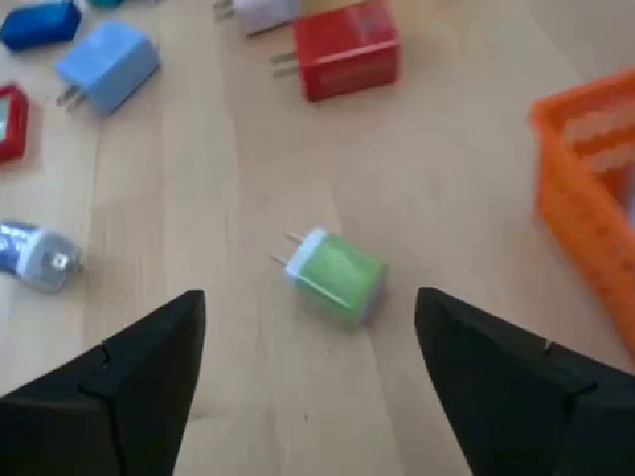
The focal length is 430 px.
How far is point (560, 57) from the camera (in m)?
0.230
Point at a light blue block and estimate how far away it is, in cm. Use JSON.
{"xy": [110, 64], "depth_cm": 27.5}
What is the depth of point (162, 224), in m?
0.240
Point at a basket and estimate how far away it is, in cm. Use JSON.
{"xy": [598, 124], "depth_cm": 16.4}
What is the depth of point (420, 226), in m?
0.204
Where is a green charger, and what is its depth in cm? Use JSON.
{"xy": [336, 273], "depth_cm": 17.4}
